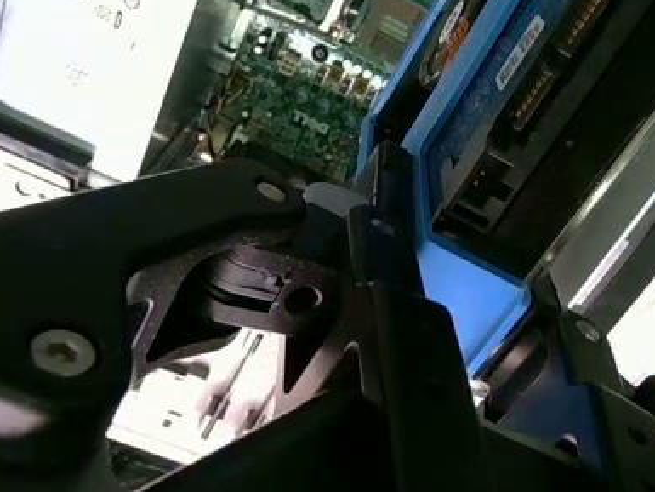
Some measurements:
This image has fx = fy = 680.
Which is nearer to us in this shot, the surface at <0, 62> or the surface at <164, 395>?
The surface at <0, 62>
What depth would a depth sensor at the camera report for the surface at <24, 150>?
Approx. 34.0 cm
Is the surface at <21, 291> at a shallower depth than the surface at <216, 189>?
Yes
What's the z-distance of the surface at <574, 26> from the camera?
Approx. 11.9 cm
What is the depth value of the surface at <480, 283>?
Approx. 13.2 cm
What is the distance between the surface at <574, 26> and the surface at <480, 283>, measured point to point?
Approx. 5.1 cm
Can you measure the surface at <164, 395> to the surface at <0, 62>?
Approx. 36.2 cm
